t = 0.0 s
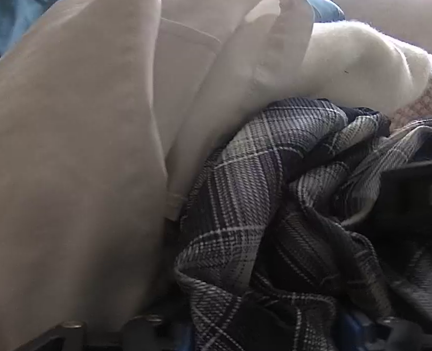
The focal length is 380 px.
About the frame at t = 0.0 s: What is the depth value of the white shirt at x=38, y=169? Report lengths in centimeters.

14 centimetres

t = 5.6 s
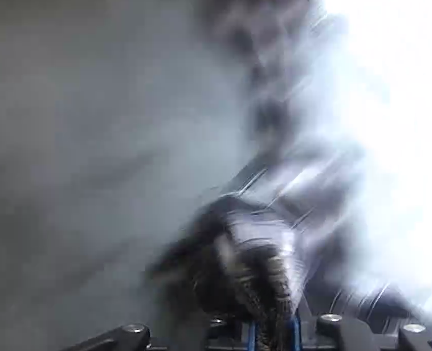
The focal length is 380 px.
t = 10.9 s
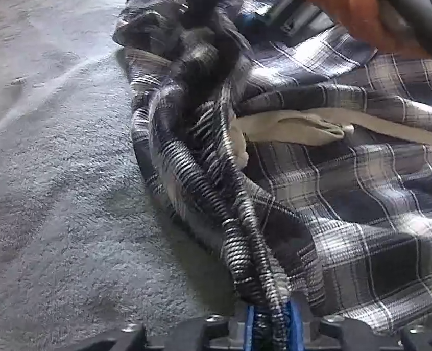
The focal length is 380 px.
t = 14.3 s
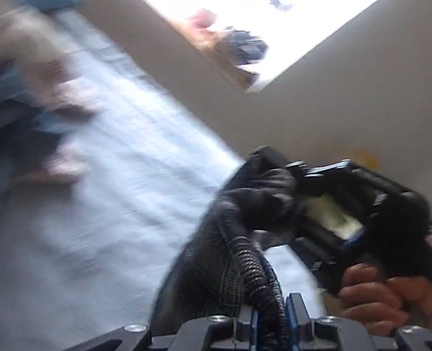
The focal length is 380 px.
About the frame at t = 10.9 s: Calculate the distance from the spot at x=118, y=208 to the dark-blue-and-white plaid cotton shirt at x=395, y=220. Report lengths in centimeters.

18 centimetres

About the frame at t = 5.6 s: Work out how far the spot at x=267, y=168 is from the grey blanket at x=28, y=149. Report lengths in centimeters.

25 centimetres

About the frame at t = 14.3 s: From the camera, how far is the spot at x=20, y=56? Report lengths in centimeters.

64 centimetres

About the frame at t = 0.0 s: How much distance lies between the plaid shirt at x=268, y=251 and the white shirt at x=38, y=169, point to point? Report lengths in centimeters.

9 centimetres

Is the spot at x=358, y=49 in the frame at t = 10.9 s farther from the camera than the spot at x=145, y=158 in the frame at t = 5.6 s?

no

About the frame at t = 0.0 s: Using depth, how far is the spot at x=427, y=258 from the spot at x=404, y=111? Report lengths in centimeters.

22 centimetres

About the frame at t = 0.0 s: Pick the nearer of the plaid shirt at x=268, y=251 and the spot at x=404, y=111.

the plaid shirt at x=268, y=251

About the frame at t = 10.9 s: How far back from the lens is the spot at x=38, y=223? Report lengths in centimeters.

22 centimetres

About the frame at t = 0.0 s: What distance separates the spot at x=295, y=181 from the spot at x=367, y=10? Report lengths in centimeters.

152 centimetres

